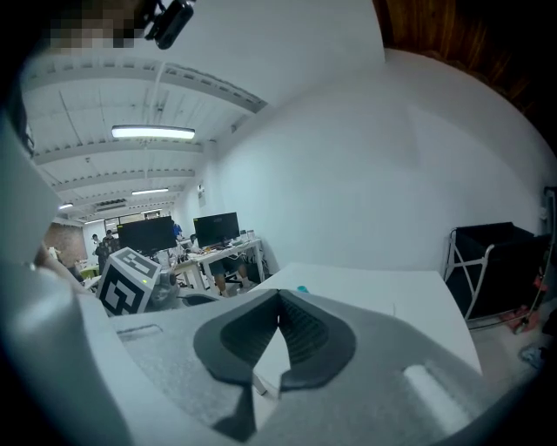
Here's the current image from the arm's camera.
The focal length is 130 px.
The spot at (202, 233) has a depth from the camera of 1.417 m.
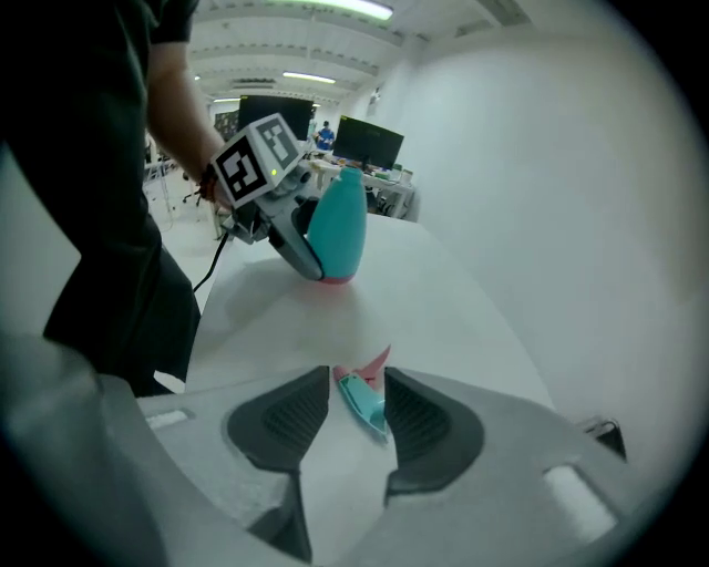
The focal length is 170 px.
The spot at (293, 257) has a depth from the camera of 0.186 m.
